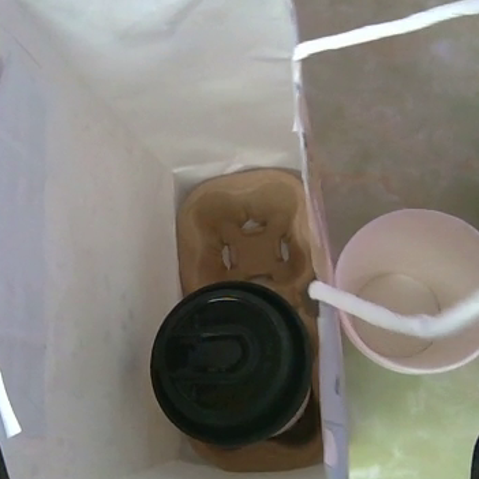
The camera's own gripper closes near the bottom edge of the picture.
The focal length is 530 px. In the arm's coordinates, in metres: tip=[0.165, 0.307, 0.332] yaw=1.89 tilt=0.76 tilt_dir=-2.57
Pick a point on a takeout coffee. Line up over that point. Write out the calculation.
Takeout coffee: pixel (229, 362)
Where the gripper would land: (339, 419)
Offset right in the image ≈ -0.044 m
Offset up in the image ≈ 0.032 m
Image right, in the arm's axes = (cos(yaw), sin(yaw)) = (cos(1.89), sin(1.89)) = (-0.314, 0.949)
Image up, in the arm's axes = (-sin(yaw), cos(yaw)) = (-0.949, -0.314)
Move = offset right · image right + offset up · image up = -0.044 · (-0.314, 0.949) + 0.032 · (-0.949, -0.314) = (-0.017, -0.052) m
Target = tip + move = (0.165, 0.307) + (-0.017, -0.052) = (0.148, 0.255) m
Length of the move = √((-0.017)² + (-0.052)²) = 0.055 m
Lined up already (within 0.02 m)? 0.055 ≥ 0.02, so no
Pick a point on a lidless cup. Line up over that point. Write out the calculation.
Lidless cup: pixel (419, 296)
Where the gripper would land: (339, 419)
Offset right in the image ≈ 0.064 m
Offset up in the image ≈ 0.083 m
Image right, in the arm's axes = (cos(yaw), sin(yaw)) = (cos(1.89), sin(1.89)) = (-0.314, 0.949)
Image up, in the arm's axes = (-sin(yaw), cos(yaw)) = (-0.949, -0.314)
Move = offset right · image right + offset up · image up = 0.064 · (-0.314, 0.949) + 0.083 · (-0.949, -0.314) = (-0.099, 0.035) m
Target = tip + move = (0.165, 0.307) + (-0.099, 0.035) = (0.066, 0.342) m
Length of the move = √((-0.099)² + 0.035²) = 0.105 m
Lined up already (within 0.02 m)? 0.105 ≥ 0.02, so no
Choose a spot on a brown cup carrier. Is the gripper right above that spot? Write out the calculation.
Brown cup carrier: pixel (244, 235)
Where the gripper would land: (339, 419)
Offset right in the image ≈ -0.065 m
Offset up in the image ≈ 0.146 m
Image right, in the arm's axes = (cos(yaw), sin(yaw)) = (cos(1.89), sin(1.89)) = (-0.314, 0.949)
Image up, in the arm's axes = (-sin(yaw), cos(yaw)) = (-0.949, -0.314)
Move = offset right · image right + offset up · image up = -0.065 · (-0.314, 0.949) + 0.146 · (-0.949, -0.314) = (-0.118, -0.108) m
Target = tip + move = (0.165, 0.307) + (-0.118, -0.108) = (0.047, 0.199) m
Length of the move = √((-0.118)² + (-0.108)²) = 0.160 m
Lined up (within 0.02 m)? 0.160 ≥ 0.02, so no
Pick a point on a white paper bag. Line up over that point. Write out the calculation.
White paper bag: pixel (103, 126)
Where the gripper would land: (339, 419)
Offset right in the image ≈ -0.109 m
Offset up in the image ≈ 0.164 m
Image right, in the arm's axes = (cos(yaw), sin(yaw)) = (cos(1.89), sin(1.89)) = (-0.314, 0.949)
Image up, in the arm's axes = (-sin(yaw), cos(yaw)) = (-0.949, -0.314)
Move = offset right · image right + offset up · image up = -0.109 · (-0.314, 0.949) + 0.164 · (-0.949, -0.314) = (-0.121, -0.155) m
Target = tip + move = (0.165, 0.307) + (-0.121, -0.155) = (0.044, 0.152) m
Length of the move = √((-0.121)² + (-0.155)²) = 0.197 m
Lined up already (within 0.02 m)? 0.197 ≥ 0.02, so no
